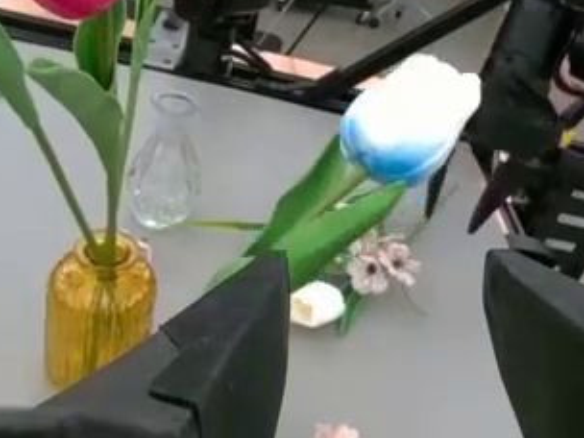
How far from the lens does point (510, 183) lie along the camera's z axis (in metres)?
0.529

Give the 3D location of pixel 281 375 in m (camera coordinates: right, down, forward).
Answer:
(-0.001, 0.024, 0.098)

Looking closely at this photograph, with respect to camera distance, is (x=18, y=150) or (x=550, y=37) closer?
(x=550, y=37)

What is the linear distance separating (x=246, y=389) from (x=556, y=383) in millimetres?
41

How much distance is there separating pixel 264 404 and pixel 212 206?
0.489 meters

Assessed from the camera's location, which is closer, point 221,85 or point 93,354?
point 93,354

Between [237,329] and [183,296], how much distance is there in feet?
1.335

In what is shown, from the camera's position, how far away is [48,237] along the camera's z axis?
492mm

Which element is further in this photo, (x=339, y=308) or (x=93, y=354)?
(x=339, y=308)

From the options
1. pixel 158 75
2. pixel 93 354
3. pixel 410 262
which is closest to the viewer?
pixel 93 354

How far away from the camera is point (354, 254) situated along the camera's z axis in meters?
0.504

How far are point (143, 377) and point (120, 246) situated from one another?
12.22 inches

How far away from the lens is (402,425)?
425 millimetres

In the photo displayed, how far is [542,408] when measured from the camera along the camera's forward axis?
0.285 feet

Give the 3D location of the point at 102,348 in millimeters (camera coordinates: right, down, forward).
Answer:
(-108, 74, 368)

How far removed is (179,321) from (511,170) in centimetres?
48.8

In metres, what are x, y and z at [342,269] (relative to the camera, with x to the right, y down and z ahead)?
(0.042, 0.041, 0.509)

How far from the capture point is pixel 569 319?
77mm

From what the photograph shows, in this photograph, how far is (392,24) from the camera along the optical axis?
383.5cm

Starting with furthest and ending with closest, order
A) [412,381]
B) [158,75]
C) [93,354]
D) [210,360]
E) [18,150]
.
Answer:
[158,75] → [18,150] → [412,381] → [93,354] → [210,360]

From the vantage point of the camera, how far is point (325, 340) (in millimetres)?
471

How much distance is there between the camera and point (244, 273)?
0.320 feet

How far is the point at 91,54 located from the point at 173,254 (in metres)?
0.295
